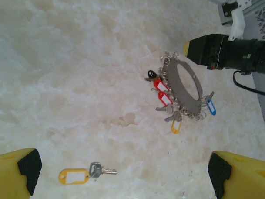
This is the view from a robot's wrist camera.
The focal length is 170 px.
> What forward distance along the gripper's axis separates the fingertips from the yellow plastic tag at (80, 176)? Give it in m. A rough figure will do.
about 0.13 metres
> How much left-right adjustment before the fingers are lined up with the yellow plastic tag at (80, 176)? Give it in m. A rough figure will do.
left: 0.07 metres
> Along the tool's up/down axis, how far is the yellow plastic tag at (80, 176) from the gripper's pointing line? Give it in m. A rough figure will do.
down: 0.17 metres
